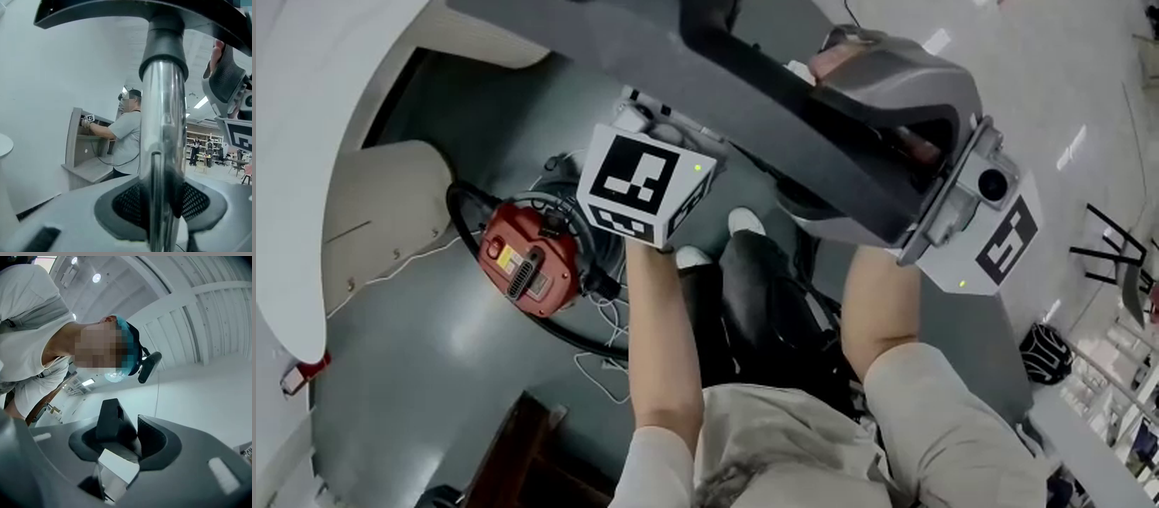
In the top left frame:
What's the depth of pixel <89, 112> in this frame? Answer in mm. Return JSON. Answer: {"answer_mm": 1185}
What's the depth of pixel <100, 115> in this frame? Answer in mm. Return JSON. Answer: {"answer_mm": 1522}
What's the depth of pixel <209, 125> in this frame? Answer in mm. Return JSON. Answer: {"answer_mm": 3644}
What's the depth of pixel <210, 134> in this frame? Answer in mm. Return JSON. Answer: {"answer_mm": 3463}
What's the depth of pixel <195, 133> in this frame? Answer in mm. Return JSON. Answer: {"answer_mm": 3856}
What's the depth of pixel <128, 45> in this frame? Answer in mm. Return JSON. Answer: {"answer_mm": 1643}
